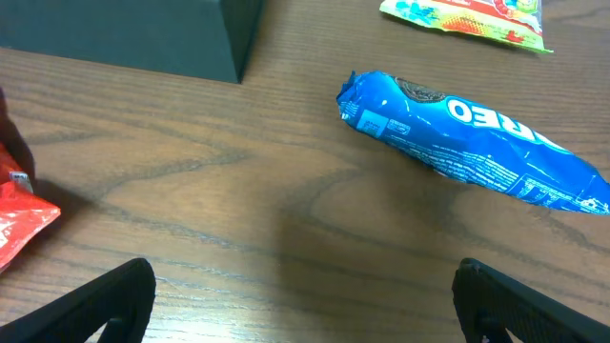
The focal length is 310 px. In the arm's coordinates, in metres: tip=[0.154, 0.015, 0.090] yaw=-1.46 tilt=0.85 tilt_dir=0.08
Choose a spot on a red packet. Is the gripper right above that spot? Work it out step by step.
Red packet: pixel (29, 213)
Where the gripper would land: (295, 295)
Gap right in the image ≈ -0.150 m
Gap up in the image ≈ 0.039 m
Image right, in the arm's axes = (cos(yaw), sin(yaw)) = (cos(-1.46), sin(-1.46)) = (0.111, -0.994)
Image up, in the arm's axes = (-sin(yaw), cos(yaw)) = (0.994, 0.111)
Move = gap right * image right + gap up * image up = -0.150 * (0.111, -0.994) + 0.039 * (0.994, 0.111) = (0.022, 0.153) m
Goal = tip + move = (0.154, 0.015) + (0.022, 0.153) = (0.176, 0.168) m
Distance to move = sqrt(0.022^2 + 0.153^2) = 0.155 m
Lined up (within 0.02 m)? 0.155 >= 0.02, so no
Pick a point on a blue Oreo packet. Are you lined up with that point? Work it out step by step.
Blue Oreo packet: pixel (475, 144)
Where the gripper would land: (295, 295)
Gap right in the image ≈ 0.109 m
Gap up in the image ≈ 0.086 m
Image right, in the arm's axes = (cos(yaw), sin(yaw)) = (cos(-1.46), sin(-1.46)) = (0.111, -0.994)
Image up, in the arm's axes = (-sin(yaw), cos(yaw)) = (0.994, 0.111)
Move = gap right * image right + gap up * image up = 0.109 * (0.111, -0.994) + 0.086 * (0.994, 0.111) = (0.098, -0.099) m
Goal = tip + move = (0.154, 0.015) + (0.098, -0.099) = (0.252, -0.084) m
Distance to move = sqrt(0.098^2 + (-0.099)^2) = 0.139 m
Lined up (within 0.02 m)? 0.139 >= 0.02, so no
